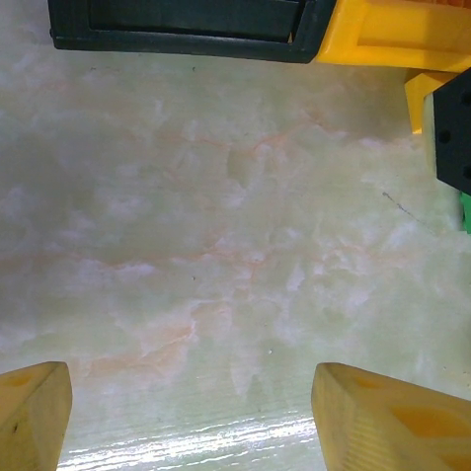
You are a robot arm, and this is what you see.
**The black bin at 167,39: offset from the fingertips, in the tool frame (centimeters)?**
1.2 to the left, 6.5 up, 11.7 forward

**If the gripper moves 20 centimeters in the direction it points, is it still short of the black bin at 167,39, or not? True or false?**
False

